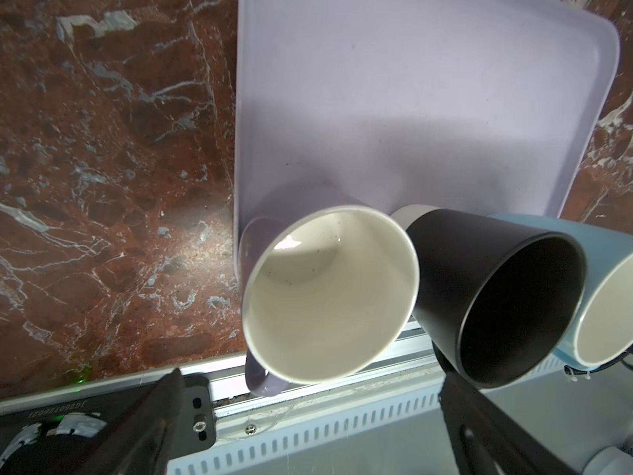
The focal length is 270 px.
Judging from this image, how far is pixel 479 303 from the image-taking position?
200 mm

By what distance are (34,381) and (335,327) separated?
0.21 m

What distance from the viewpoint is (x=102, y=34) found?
13.6cm

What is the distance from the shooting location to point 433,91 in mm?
198

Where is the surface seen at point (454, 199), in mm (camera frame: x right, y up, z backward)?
(120, 31, -236)

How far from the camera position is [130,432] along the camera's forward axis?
0.07 metres

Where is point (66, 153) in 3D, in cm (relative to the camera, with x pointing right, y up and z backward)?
(-14.1, 4.4, -14.7)

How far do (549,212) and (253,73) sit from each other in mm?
301

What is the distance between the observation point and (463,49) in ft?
0.64

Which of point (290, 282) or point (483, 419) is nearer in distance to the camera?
point (483, 419)

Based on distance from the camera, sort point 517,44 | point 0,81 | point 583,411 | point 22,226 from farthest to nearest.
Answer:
point 583,411 → point 517,44 → point 22,226 → point 0,81

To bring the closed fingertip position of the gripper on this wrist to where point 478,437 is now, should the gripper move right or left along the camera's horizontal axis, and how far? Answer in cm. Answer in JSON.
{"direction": "right", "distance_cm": 4.8}

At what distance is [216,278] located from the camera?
0.643ft

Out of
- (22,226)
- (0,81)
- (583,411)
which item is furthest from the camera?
(583,411)

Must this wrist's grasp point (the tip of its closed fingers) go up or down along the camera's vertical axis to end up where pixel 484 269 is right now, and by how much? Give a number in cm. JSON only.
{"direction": "up", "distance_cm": 3.6}

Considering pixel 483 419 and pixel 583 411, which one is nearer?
pixel 483 419

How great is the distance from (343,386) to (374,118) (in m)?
0.23

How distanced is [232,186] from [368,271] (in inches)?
4.09

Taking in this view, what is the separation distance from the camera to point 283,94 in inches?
6.60

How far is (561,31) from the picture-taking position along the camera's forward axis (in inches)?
8.40

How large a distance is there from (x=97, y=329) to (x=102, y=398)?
0.05 m

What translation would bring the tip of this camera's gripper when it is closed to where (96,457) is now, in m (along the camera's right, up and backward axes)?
(-0.047, 0.004, 0.035)

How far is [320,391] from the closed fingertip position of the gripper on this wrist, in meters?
0.19

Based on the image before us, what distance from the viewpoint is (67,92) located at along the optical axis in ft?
0.46

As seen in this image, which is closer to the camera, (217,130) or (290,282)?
(217,130)

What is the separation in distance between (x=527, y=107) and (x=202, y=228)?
0.28m

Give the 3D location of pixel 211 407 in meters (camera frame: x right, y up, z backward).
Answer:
(-0.091, -0.136, -0.227)
